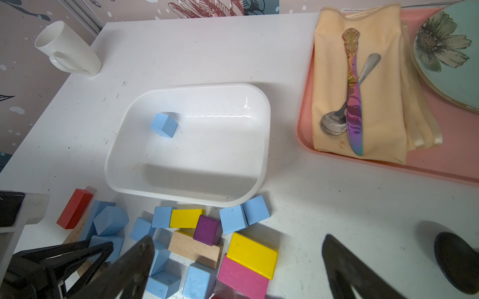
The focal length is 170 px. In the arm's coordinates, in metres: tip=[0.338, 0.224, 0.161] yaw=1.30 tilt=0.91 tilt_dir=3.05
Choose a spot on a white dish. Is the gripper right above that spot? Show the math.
White dish: at (205, 166)
Going straight down, the gripper lands at: (263, 236)
Offset right in the image ≈ -0.093 m
Offset up in the image ≈ 0.098 m
Image right, in the arm's axes = (cos(yaw), sin(yaw)) = (cos(1.30), sin(1.30)) = (0.267, 0.964)
Image up, in the arm's axes = (-sin(yaw), cos(yaw)) = (-0.964, 0.267)
Move = offset right × image right + offset up × image up = -0.093 × (0.267, 0.964) + 0.098 × (-0.964, 0.267) = (-0.119, -0.063) m
New position = tip + move = (0.338, 0.224) + (-0.119, -0.063) = (0.219, 0.161) m
Length of the move = √((-0.119)² + (-0.063)²) = 0.135 m
Lined up (within 0.02 m)? 0.135 ≥ 0.02, so no
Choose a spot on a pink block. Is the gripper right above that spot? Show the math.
Pink block: at (237, 276)
Going straight down, the gripper lands at: (263, 236)
Offset right in the image ≈ -0.033 m
Offset up in the image ≈ -0.041 m
Image right, in the arm's axes = (cos(yaw), sin(yaw)) = (cos(1.30), sin(1.30)) = (0.267, 0.964)
Image up, in the arm's axes = (-sin(yaw), cos(yaw)) = (-0.964, 0.267)
Move = offset right × image right + offset up × image up = -0.033 × (0.267, 0.964) + (-0.041) × (-0.964, 0.267) = (0.031, -0.043) m
New position = tip + move = (0.338, 0.224) + (0.031, -0.043) = (0.369, 0.181) m
Length of the move = √(0.031² + (-0.043)²) = 0.053 m
Lined up (within 0.02 m)? 0.053 ≥ 0.02, so no
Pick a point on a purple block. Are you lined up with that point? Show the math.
Purple block: at (208, 232)
Going straight down, the gripper lands at: (263, 236)
Offset right in the image ≈ -0.069 m
Offset up in the image ≈ 0.005 m
Image right, in the arm's axes = (cos(yaw), sin(yaw)) = (cos(1.30), sin(1.30)) = (0.267, 0.964)
Image up, in the arm's axes = (-sin(yaw), cos(yaw)) = (-0.964, 0.267)
Move = offset right × image right + offset up × image up = -0.069 × (0.267, 0.964) + 0.005 × (-0.964, 0.267) = (-0.023, -0.065) m
New position = tip + move = (0.338, 0.224) + (-0.023, -0.065) = (0.315, 0.159) m
Length of the move = √((-0.023)² + (-0.065)²) = 0.069 m
Lined up (within 0.02 m)? 0.069 ≥ 0.02, so no
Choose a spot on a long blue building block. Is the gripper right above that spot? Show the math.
Long blue building block: at (88, 231)
Going straight down, the gripper lands at: (263, 236)
Offset right in the image ≈ -0.271 m
Offset up in the image ≈ 0.003 m
Image right, in the arm's axes = (cos(yaw), sin(yaw)) = (cos(1.30), sin(1.30)) = (0.267, 0.964)
Image up, in the arm's axes = (-sin(yaw), cos(yaw)) = (-0.964, 0.267)
Move = offset right × image right + offset up × image up = -0.271 × (0.267, 0.964) + 0.003 × (-0.964, 0.267) = (-0.075, -0.260) m
New position = tip + move = (0.338, 0.224) + (-0.075, -0.260) = (0.263, -0.036) m
Length of the move = √((-0.075)² + (-0.260)²) = 0.271 m
Lined up (within 0.02 m)? 0.271 ≥ 0.02, so no
